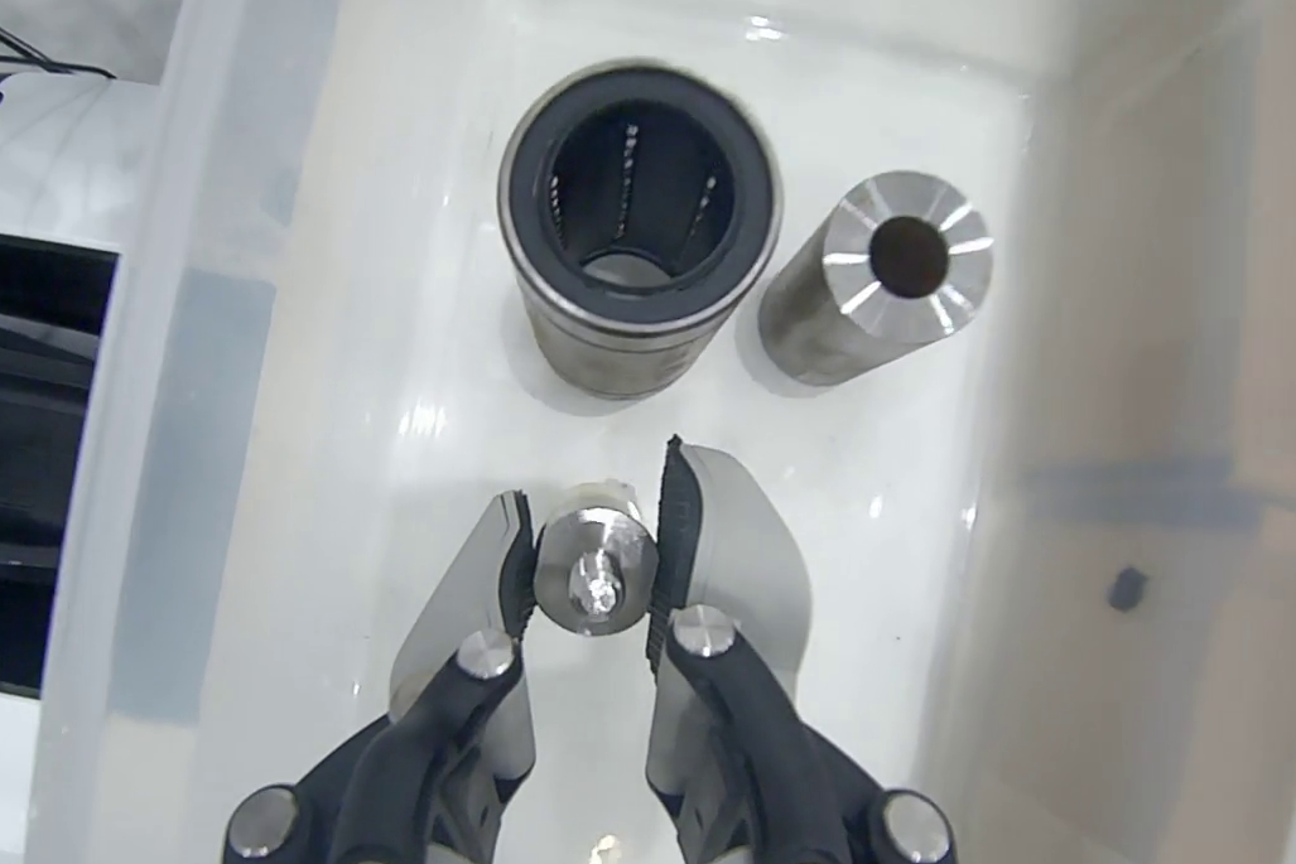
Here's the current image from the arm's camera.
Q1. In this image, is the bore at (913,257) narrower than 40mm? Return a boolean.
A1. True

Q2. Which of the bore at (913,257) or the black-lined cylindrical bearing at (637,235) is the shorter distance from the camera?
A2. bore

